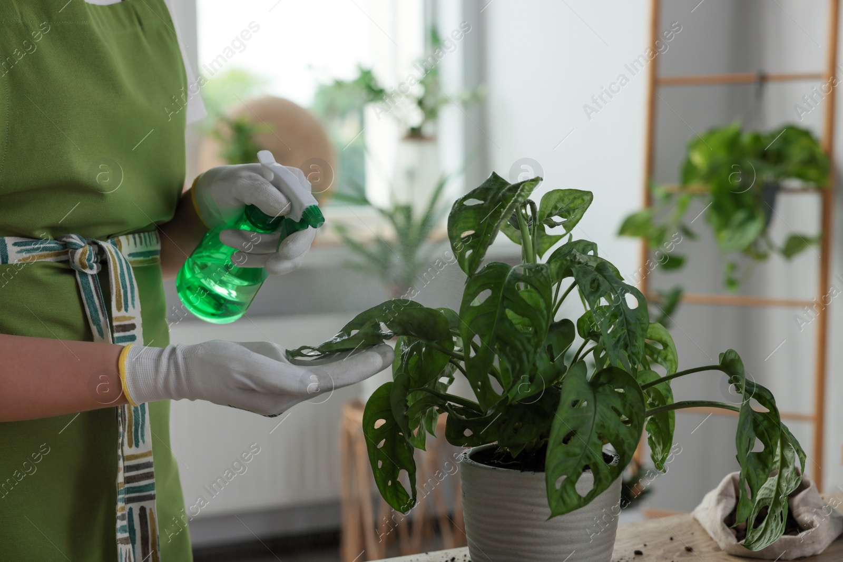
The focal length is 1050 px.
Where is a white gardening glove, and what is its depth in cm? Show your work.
Location: (241, 375)
Edge pixels: (120, 372), (390, 362)
Span in pixels = √((390 - 120)² + (372 - 362)²) = 270 px
True span ≈ 21.0 cm
Distance from the camera = focal length × true span / span in pixels = 1050 × 21.0 / 270 = 81.7 cm
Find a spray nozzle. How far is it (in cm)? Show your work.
Location: (292, 190)
Edge pixels: (260, 151), (320, 226)
Span in pixels = √((320 - 260)² + (226 - 151)²) = 96 px
True span ≈ 8.3 cm
Distance from the camera = focal length × true span / span in pixels = 1050 × 8.3 / 96 = 90.8 cm
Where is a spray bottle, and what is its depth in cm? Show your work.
Location: (215, 261)
Edge pixels: (192, 312), (296, 185)
Span in pixels = √((296 - 192)² + (312 - 185)²) = 164 px
True span ≈ 15.5 cm
Distance from the camera = focal length × true span / span in pixels = 1050 × 15.5 / 164 = 99.2 cm
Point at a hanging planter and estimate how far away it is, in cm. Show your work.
Location: (733, 194)
Edge pixels: (620, 234), (821, 148)
Span in pixels = √((821 - 620)² + (234 - 148)²) = 219 px
True span ≈ 34.8 cm
Distance from the camera = focal length × true span / span in pixels = 1050 × 34.8 / 219 = 166.8 cm
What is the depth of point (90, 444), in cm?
88.5
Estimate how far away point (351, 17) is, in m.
2.136
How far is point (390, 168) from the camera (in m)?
2.272
